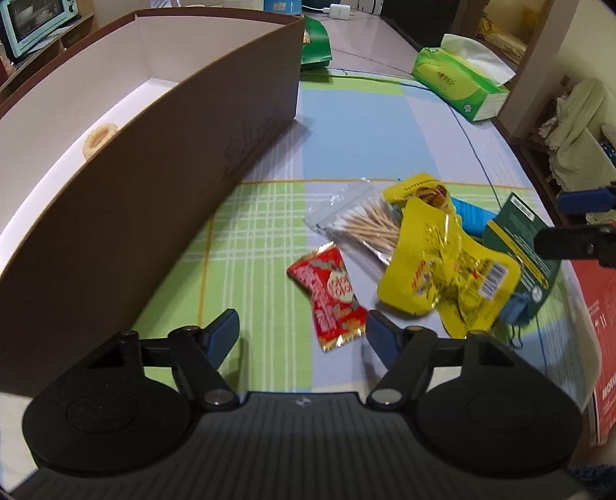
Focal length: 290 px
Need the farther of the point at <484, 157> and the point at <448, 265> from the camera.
point at <484, 157>
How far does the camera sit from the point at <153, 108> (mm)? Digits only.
118
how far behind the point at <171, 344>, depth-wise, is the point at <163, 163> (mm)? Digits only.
60
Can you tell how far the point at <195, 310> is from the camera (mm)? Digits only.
189
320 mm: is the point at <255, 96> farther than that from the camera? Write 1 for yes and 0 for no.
0
